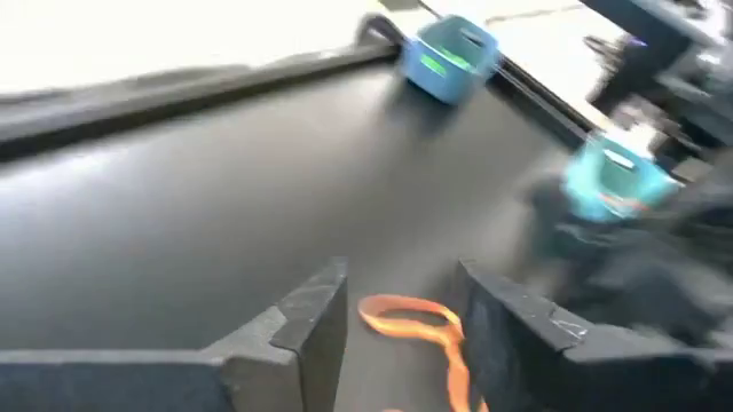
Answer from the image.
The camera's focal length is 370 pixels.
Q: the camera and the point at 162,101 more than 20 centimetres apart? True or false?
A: true
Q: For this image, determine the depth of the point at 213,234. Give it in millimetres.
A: approx. 275 millimetres
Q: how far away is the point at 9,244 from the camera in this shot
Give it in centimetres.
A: approx. 22.9 centimetres
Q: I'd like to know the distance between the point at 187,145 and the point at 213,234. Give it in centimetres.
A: approx. 9.4 centimetres
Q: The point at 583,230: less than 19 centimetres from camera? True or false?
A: false
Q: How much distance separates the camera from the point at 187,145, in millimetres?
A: approx. 318 millimetres
